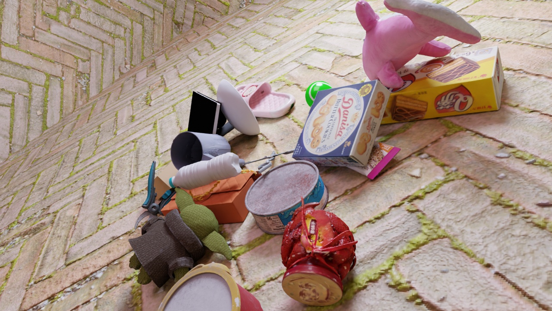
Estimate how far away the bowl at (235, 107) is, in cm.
91.6
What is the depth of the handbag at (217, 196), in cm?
74.7
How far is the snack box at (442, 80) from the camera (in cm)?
70.1
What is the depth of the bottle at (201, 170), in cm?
70.8
